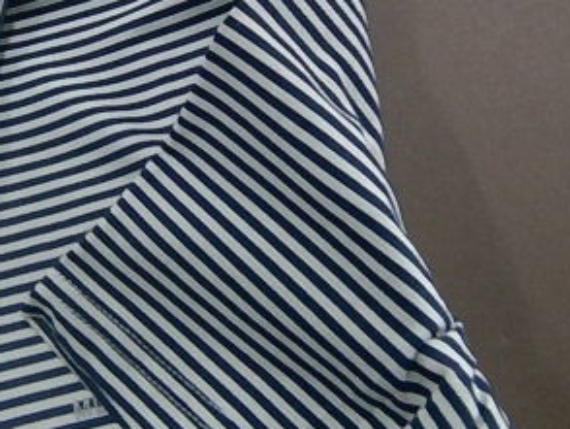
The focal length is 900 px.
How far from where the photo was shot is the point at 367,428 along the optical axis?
0.270 metres

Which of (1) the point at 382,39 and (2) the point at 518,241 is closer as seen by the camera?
(2) the point at 518,241

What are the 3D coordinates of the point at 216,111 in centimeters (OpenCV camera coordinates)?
(-2.2, -3.3, 28.6)

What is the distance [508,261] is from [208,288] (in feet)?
0.298

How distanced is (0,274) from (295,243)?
111 mm

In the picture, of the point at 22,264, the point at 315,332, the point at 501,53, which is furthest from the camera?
the point at 22,264

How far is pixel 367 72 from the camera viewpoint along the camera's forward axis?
0.289 m

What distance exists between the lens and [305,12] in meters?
0.284

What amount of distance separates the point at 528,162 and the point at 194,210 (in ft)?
0.342

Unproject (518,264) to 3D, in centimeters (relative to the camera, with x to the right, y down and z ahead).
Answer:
(6.8, 1.4, 27.6)

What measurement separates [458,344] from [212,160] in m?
0.095

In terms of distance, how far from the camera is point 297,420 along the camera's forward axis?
27.7cm

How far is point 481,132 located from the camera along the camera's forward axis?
11.28 inches

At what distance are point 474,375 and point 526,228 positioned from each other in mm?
49

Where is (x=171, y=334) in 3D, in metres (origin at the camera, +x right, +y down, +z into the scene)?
(-0.037, 0.039, 0.293)

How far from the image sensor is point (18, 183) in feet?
1.051

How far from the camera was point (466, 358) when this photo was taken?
0.257 meters

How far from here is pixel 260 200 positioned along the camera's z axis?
28.4cm

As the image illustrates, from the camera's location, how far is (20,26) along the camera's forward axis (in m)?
0.334

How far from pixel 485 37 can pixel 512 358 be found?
0.100 meters

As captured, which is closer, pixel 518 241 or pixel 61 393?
pixel 518 241

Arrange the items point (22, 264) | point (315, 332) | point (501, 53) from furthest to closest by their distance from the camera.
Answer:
point (22, 264), point (501, 53), point (315, 332)
